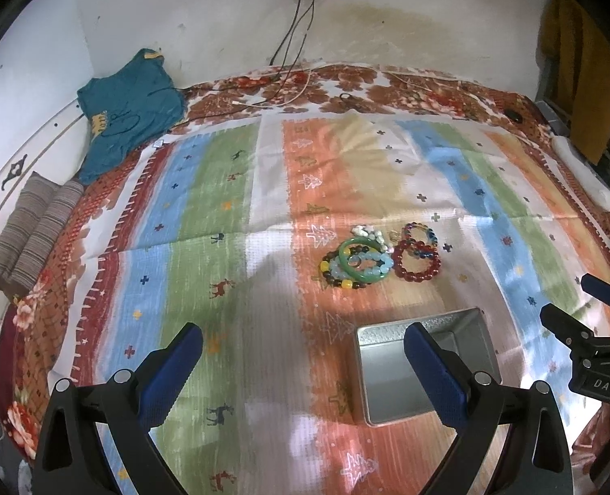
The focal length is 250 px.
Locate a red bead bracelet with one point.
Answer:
[417,262]

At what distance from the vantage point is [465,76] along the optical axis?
29.22 inches

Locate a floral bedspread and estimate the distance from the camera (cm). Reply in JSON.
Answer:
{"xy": [380, 87], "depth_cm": 71.7}

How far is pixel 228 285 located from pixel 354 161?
34.0 cm

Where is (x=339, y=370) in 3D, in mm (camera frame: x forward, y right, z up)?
(242, 37, -132)

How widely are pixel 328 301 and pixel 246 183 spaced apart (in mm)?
267

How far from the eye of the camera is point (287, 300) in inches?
11.56

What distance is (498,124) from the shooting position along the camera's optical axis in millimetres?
649

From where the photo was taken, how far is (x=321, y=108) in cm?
64.6

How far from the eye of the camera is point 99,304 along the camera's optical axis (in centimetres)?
29.1

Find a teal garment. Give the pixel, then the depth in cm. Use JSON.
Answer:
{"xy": [128, 111], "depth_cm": 59.1}

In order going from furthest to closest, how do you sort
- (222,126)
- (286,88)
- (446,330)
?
(286,88) → (222,126) → (446,330)

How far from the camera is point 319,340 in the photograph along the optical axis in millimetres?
262

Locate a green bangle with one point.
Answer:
(361,260)

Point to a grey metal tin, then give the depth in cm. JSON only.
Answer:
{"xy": [384, 378], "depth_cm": 23.1}

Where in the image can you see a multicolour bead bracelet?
(420, 233)

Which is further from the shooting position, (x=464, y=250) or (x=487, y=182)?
(x=487, y=182)

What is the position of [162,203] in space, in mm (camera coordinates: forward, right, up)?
(426, -278, 88)

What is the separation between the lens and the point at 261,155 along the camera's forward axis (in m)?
0.492

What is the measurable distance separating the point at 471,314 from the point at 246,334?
0.250 meters

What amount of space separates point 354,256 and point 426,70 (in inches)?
38.38

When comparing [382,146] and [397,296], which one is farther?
[382,146]

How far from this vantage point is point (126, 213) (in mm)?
423
